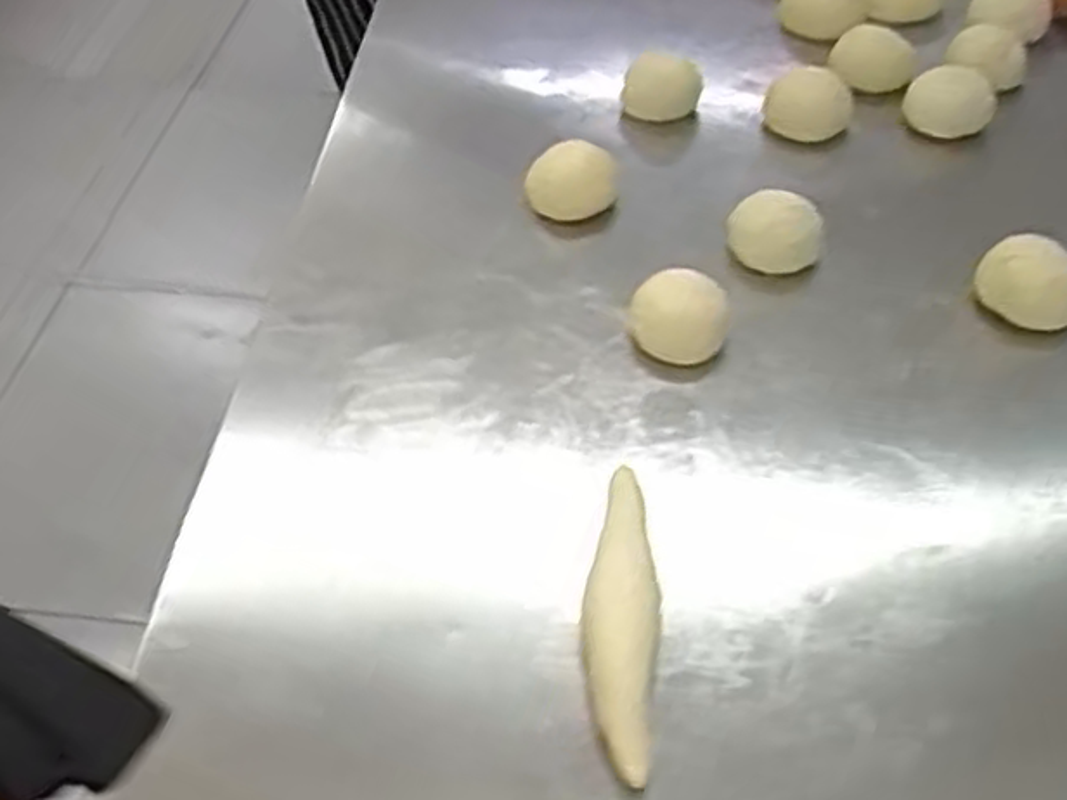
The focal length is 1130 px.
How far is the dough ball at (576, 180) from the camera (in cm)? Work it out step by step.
Edges: (523, 182), (617, 182)
True size ≈ 5.4 cm
Size in the image = 617 - 523 = 94 px
Depth = focal length * true size / size in the image = 1130 * 5.4 / 94 = 64.9 cm
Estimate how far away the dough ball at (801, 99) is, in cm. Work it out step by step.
Edges: (762, 105), (853, 105)
True size ≈ 5.8 cm
Size in the image = 853 - 762 = 91 px
Depth = focal length * true size / size in the image = 1130 * 5.8 / 91 = 72.0 cm
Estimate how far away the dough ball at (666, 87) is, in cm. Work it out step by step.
Edges: (622, 87), (702, 87)
True size ≈ 5.3 cm
Size in the image = 702 - 622 = 80 px
Depth = focal length * true size / size in the image = 1130 * 5.3 / 80 = 74.9 cm
